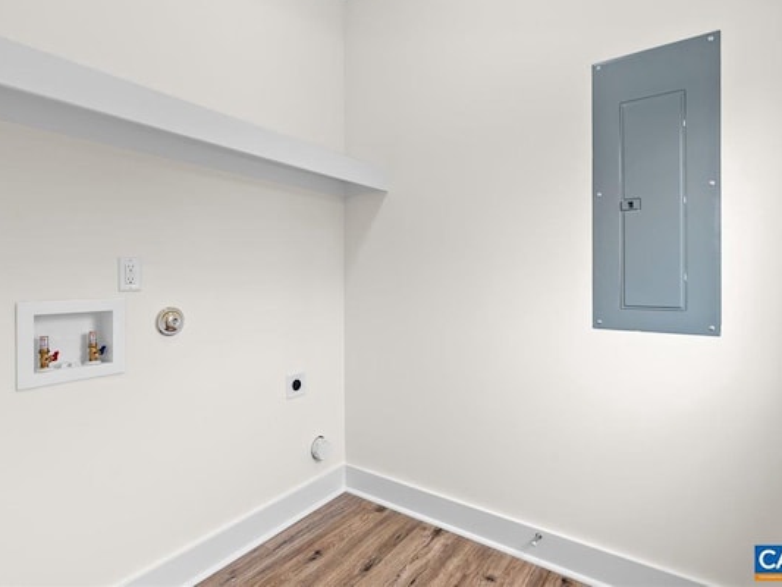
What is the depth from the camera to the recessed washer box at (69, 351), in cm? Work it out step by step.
Edge pixels: (15, 346), (124, 346)
True span across the view ≈ 33.1 cm
Apparent span = 124 − 15 = 109 px
Focal length ≈ 450 px
Distance from the camera = focal length × true span ÷ apparent span = 450 × 33.1 ÷ 109 = 136.7 cm
